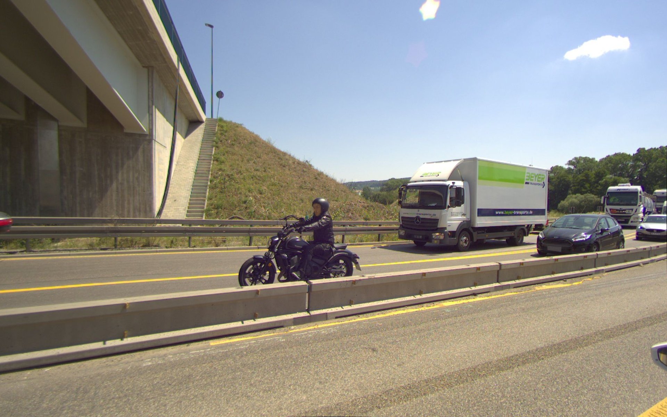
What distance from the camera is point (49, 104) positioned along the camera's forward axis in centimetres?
1208

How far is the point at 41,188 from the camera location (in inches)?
521

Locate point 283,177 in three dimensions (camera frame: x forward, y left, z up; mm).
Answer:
(21903, 3346, 2047)

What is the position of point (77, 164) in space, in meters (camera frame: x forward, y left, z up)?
(13.74, 10.38, 1.80)

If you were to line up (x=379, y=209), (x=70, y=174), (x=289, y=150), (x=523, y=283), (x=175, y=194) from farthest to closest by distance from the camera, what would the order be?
1. (x=289, y=150)
2. (x=379, y=209)
3. (x=175, y=194)
4. (x=70, y=174)
5. (x=523, y=283)

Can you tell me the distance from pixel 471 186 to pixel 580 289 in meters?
7.02

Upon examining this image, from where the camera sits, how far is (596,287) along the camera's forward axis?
672 centimetres

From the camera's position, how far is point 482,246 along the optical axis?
44.0 ft

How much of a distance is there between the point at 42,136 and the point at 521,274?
54.9 feet

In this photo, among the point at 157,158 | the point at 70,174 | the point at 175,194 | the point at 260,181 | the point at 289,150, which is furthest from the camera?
the point at 289,150

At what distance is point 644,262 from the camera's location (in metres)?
9.97

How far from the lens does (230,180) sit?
1924 cm

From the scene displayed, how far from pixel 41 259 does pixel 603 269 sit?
1377cm

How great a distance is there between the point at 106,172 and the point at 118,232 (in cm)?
575

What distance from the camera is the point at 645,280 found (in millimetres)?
7345

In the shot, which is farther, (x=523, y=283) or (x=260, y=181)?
(x=260, y=181)

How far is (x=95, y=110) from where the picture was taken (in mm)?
13953

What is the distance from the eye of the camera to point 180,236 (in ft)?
41.2

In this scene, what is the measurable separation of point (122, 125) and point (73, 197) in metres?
3.38

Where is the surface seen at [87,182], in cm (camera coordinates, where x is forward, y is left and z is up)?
(1392, 1012, 110)

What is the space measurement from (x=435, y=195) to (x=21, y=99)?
16403 millimetres

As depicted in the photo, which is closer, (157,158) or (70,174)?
(70,174)

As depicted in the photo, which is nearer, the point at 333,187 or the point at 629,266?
the point at 629,266
